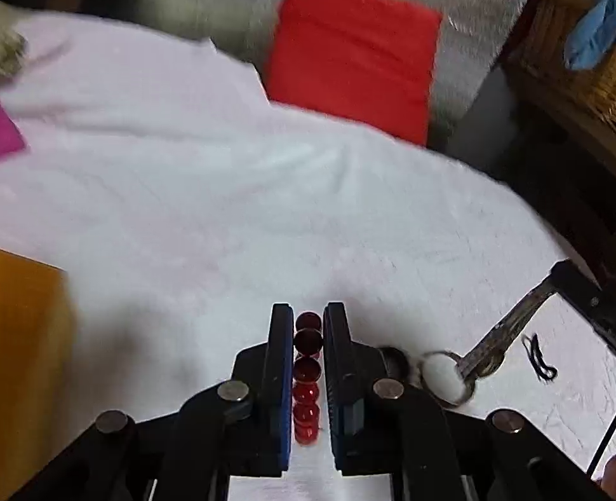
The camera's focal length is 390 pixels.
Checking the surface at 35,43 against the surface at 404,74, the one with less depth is the surface at 35,43.
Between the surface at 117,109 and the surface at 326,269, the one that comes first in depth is the surface at 326,269.
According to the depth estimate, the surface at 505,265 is 0.53 m from the camera.
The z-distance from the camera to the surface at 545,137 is 1.04 m.
